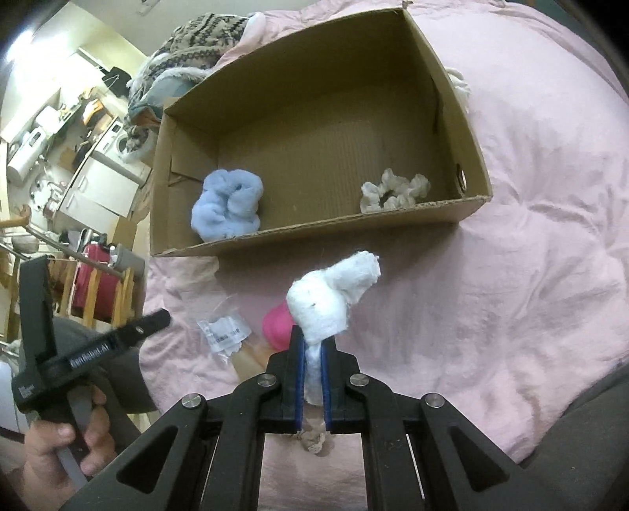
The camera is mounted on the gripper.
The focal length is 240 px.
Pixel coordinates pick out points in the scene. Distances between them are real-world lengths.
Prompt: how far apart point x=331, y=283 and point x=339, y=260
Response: 10.4 cm

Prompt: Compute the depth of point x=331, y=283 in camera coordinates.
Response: 11.3 cm

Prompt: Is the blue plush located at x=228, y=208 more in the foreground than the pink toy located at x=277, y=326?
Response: no

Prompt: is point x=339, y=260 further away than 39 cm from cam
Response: no

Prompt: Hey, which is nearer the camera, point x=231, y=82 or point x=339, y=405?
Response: point x=339, y=405

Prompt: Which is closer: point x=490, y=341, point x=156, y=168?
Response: point x=490, y=341

